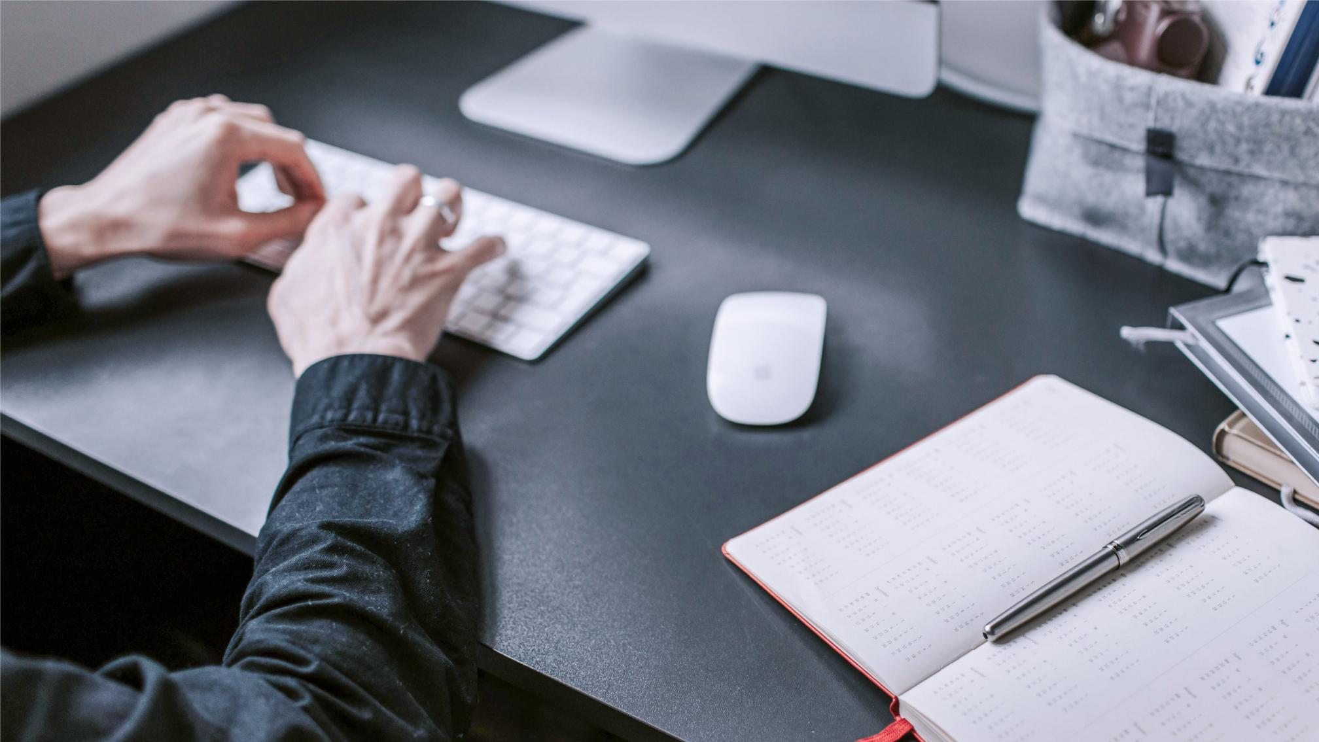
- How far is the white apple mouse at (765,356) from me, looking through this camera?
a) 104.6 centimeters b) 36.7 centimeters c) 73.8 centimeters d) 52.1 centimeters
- c)
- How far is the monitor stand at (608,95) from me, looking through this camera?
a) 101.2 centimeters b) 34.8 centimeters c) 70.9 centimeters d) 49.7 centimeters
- a)
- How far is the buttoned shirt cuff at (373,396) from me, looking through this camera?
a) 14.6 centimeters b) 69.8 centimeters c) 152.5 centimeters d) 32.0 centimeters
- b)
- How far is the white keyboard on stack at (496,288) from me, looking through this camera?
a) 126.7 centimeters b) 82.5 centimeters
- b)
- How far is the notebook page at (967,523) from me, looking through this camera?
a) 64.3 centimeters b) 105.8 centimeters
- a)
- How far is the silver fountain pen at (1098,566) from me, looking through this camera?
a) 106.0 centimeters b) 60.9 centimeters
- b)
